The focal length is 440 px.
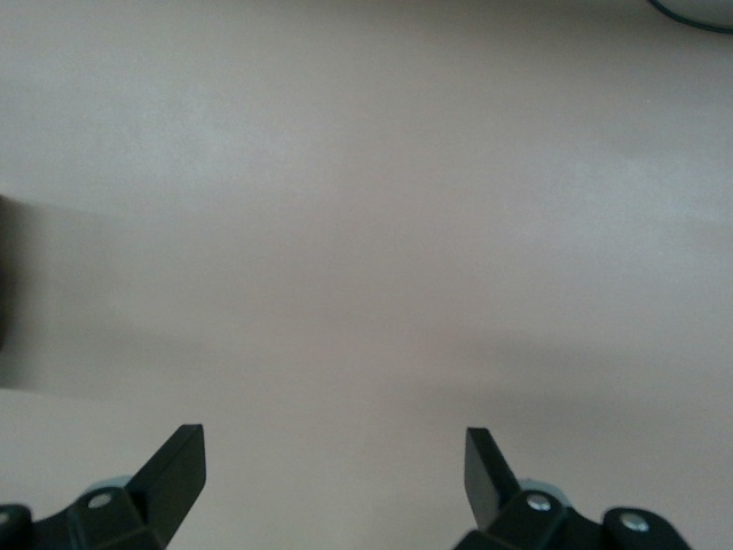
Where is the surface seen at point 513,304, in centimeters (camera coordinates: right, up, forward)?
(18.7, -3.6, 57.5)

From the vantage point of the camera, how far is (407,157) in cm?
55.5

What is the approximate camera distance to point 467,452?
0.473 feet

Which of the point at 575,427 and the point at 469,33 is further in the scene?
the point at 575,427

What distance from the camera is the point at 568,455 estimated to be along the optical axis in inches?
23.47

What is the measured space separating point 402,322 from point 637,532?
1.596ft

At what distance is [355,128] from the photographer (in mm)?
551

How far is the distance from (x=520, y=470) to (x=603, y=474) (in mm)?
113

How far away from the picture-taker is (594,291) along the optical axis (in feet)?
1.88

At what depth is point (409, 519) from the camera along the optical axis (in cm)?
60.9

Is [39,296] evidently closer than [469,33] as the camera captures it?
No

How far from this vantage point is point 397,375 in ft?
1.93

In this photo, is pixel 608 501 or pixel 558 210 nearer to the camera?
pixel 558 210

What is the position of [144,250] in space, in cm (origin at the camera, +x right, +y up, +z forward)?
(-29.1, 3.4, 57.2)

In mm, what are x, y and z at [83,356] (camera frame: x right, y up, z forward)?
(-385, -108, 590)

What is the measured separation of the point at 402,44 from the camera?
1.768 feet

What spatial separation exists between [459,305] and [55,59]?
59.3cm

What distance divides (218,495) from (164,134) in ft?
1.60

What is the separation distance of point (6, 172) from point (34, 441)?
0.36 meters

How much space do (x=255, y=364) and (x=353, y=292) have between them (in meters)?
0.16

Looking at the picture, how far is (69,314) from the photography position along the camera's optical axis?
583 mm
